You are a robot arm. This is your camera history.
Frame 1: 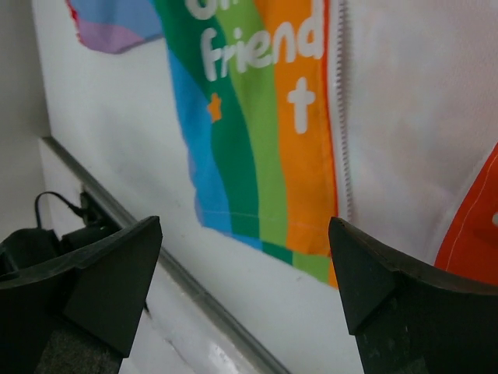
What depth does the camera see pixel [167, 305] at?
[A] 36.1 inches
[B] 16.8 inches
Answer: B
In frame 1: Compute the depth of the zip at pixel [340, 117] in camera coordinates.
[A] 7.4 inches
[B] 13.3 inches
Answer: A
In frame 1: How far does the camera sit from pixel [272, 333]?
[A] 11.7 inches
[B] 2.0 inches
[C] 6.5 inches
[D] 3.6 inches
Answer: A
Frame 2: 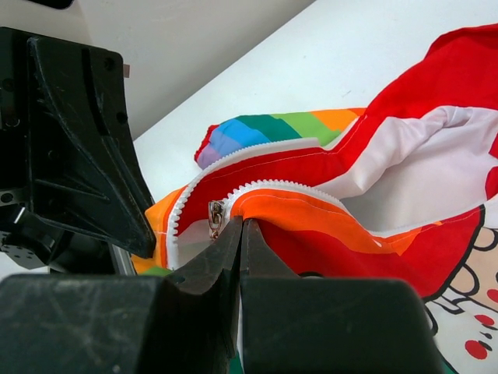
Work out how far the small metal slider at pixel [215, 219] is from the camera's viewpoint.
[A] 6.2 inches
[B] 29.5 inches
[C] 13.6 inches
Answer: A
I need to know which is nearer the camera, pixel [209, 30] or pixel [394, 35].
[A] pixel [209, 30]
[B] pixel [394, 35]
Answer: B
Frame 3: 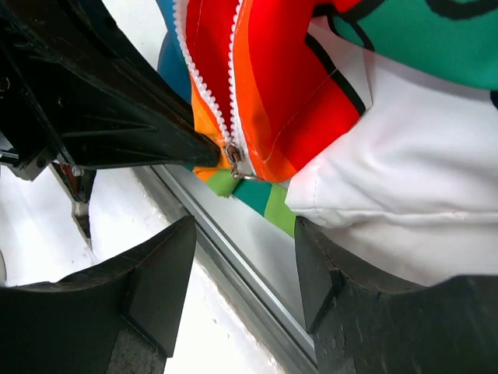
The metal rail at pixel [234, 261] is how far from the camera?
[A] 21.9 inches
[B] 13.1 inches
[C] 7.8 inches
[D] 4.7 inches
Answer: C
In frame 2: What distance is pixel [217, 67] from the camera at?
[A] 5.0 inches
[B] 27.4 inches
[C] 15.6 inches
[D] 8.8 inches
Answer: B
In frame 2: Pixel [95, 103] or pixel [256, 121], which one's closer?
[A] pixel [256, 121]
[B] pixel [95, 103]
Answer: B
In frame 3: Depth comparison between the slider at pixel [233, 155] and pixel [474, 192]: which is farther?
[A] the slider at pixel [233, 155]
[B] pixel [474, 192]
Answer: A
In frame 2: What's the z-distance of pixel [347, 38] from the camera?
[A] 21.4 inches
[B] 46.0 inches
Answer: A
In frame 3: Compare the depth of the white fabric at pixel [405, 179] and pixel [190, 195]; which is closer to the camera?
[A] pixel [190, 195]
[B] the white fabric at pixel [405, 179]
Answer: B
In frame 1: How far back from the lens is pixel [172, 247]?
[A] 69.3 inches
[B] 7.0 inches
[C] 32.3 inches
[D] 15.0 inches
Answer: D
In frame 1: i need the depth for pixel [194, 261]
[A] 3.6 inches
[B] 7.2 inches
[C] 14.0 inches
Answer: C
